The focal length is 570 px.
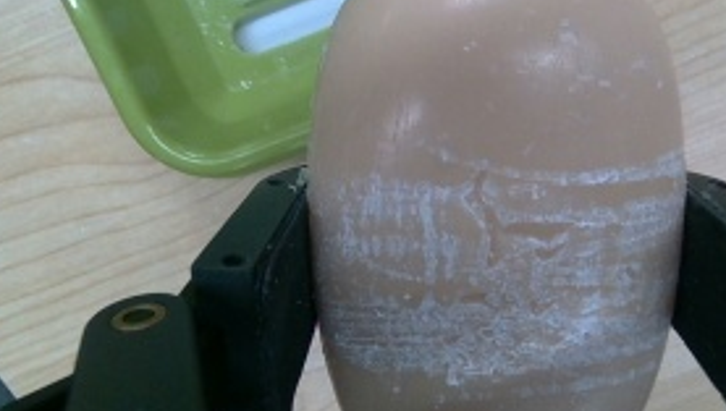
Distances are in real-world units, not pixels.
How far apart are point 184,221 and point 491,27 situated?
144 millimetres

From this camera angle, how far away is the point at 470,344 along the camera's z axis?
0.072 m

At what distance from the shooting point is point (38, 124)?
181 millimetres

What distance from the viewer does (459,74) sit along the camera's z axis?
6.4cm

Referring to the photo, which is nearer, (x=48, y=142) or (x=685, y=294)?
(x=685, y=294)

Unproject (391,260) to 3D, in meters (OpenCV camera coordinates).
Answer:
(0.004, 0.007, 0.071)

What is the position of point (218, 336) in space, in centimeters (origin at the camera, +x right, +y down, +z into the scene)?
(-1.7, 1.6, 7.0)

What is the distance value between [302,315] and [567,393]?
0.123ft

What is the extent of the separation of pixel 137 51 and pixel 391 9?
9.5 cm

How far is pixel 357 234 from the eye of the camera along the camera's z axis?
0.235ft

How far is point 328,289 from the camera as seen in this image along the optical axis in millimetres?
78

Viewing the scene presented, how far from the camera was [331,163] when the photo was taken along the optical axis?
0.072 metres

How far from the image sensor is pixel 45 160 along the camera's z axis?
0.606 ft

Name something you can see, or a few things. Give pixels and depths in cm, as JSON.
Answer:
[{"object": "green soap dish", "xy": [192, 30], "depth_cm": 15.7}]

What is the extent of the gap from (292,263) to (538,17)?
0.143ft

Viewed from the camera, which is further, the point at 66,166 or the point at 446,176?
the point at 66,166

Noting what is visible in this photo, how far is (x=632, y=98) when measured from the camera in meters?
0.066

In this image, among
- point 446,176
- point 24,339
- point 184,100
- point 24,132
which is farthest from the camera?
point 24,339
